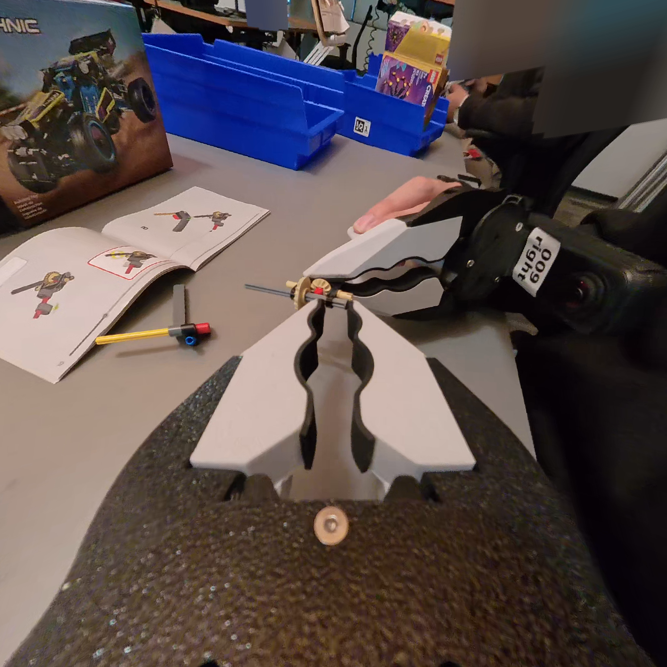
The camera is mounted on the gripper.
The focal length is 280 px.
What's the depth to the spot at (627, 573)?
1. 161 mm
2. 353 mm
1
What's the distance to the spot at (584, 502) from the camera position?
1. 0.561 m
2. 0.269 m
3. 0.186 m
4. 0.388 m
3
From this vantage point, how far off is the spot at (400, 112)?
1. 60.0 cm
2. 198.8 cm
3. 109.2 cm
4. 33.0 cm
1
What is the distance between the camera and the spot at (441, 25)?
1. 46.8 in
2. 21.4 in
2
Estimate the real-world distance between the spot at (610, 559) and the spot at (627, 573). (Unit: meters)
0.008 m
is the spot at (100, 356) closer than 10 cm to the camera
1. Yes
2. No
2
